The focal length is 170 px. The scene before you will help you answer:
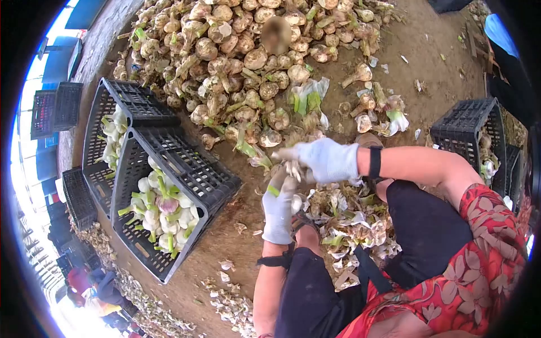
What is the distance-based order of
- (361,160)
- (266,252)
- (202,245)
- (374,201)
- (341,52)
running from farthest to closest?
(202,245)
(374,201)
(341,52)
(266,252)
(361,160)

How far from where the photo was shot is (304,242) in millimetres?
413

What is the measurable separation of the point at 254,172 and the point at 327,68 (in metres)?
0.381

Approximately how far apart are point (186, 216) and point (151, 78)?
0.484 meters

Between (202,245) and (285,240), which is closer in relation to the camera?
(285,240)

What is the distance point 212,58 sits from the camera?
1.010 ft

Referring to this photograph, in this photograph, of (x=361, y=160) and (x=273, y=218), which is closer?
(x=361, y=160)

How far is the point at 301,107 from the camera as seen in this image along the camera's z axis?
1.488 feet

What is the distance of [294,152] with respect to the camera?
0.327m

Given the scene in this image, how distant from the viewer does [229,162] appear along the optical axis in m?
0.528

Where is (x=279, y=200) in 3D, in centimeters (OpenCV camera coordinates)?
(0.4, 6.7, 32.4)

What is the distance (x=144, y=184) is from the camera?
42.6 centimetres

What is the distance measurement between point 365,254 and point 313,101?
427mm

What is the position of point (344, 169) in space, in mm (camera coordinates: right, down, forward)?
(115, 7, 284)

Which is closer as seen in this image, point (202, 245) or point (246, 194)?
point (246, 194)

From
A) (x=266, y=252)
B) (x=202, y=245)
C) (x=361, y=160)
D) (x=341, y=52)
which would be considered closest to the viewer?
(x=361, y=160)

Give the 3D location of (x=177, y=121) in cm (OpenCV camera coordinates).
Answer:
(-33.5, -14.7, 49.5)

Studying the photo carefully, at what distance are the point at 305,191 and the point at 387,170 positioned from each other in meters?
0.282

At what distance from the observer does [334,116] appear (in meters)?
0.457

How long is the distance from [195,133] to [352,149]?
0.471 m

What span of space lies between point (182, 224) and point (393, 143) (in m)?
0.727

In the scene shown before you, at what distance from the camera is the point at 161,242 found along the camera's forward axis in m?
0.457

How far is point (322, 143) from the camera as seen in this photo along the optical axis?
0.312 meters
